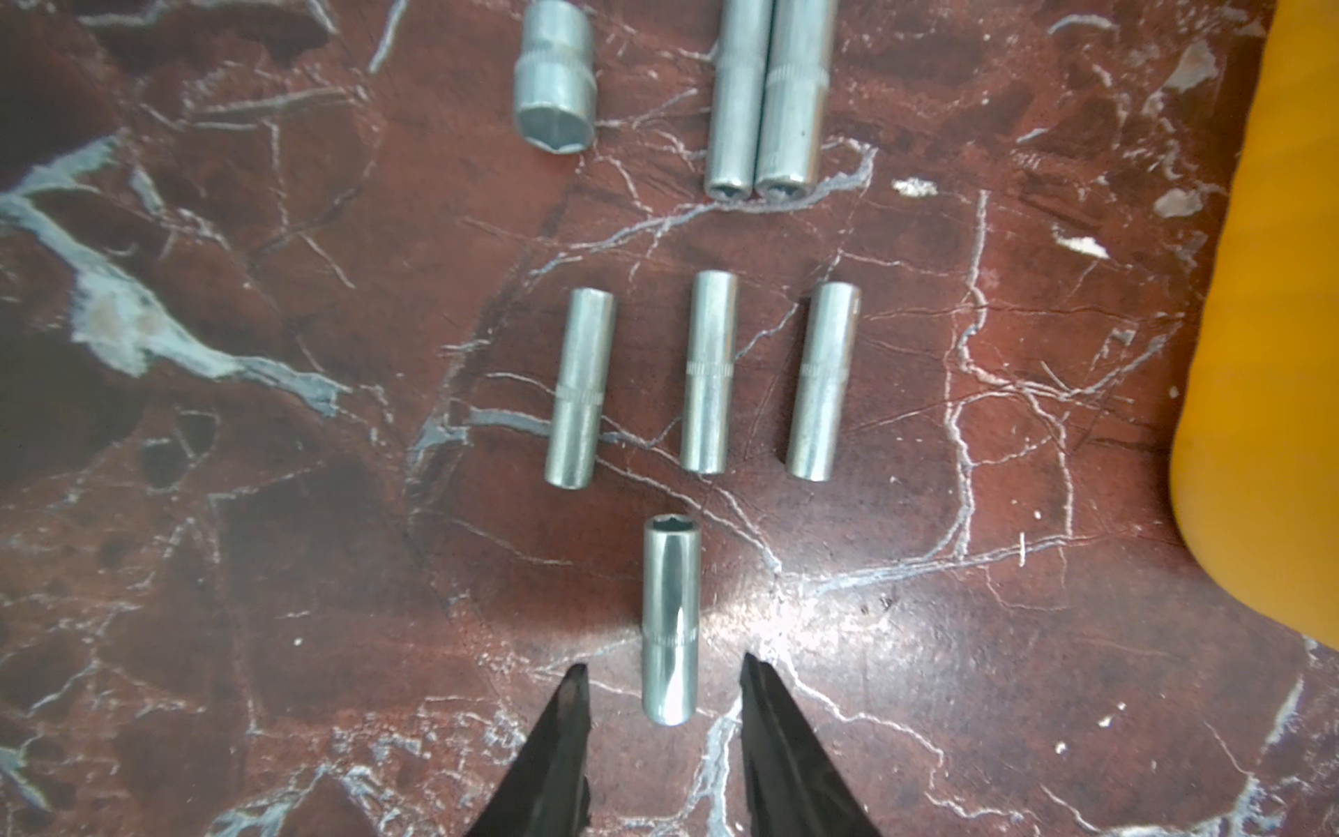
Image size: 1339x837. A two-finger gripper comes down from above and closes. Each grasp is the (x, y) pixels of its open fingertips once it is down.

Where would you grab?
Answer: [[655, 375], [759, 373]]

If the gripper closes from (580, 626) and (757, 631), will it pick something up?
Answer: Yes

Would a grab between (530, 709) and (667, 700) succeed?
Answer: No

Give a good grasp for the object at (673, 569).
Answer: [[600, 612], [738, 612]]

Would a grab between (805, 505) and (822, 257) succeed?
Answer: Yes

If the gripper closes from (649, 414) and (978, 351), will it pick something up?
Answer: No

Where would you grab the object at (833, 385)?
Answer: [[770, 551], [864, 201]]

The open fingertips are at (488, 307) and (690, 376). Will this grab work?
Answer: No

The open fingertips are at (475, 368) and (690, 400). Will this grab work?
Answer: No

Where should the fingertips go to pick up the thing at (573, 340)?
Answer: [[517, 375], [650, 401]]

